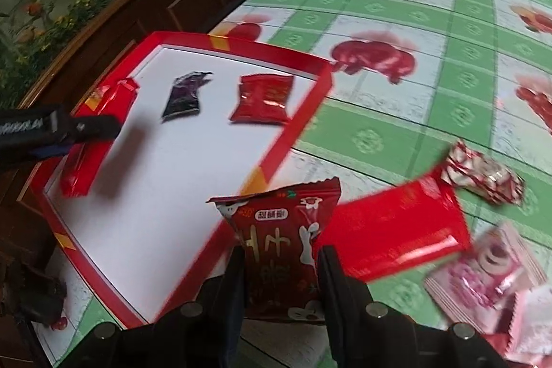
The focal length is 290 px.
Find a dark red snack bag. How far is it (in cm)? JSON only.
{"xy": [281, 236], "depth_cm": 10.1}
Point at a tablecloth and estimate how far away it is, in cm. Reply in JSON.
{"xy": [454, 50], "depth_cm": 24.4}
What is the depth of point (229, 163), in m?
0.235
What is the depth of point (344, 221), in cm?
18.0
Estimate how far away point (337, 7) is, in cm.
32.3
